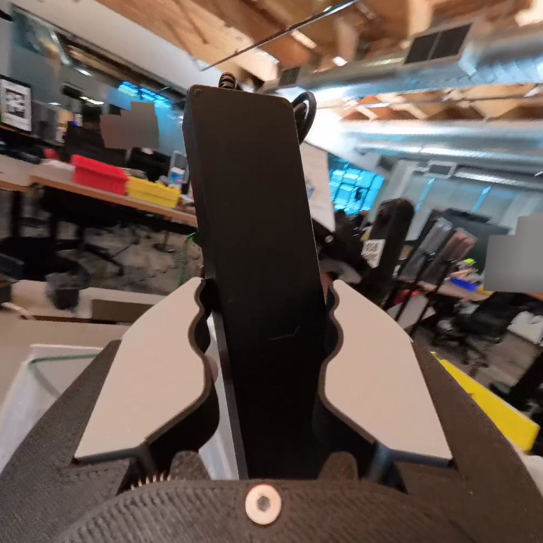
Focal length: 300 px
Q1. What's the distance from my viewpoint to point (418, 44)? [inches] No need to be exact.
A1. 124 inches.

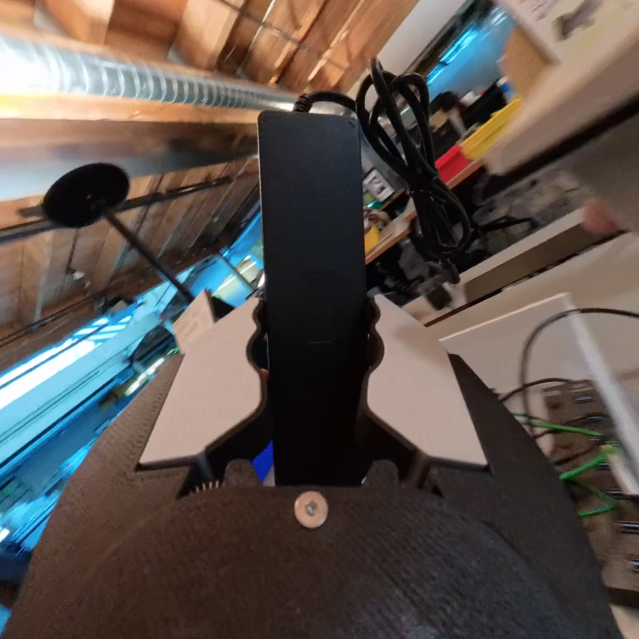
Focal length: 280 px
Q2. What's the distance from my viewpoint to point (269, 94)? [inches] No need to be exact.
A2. 135 inches.

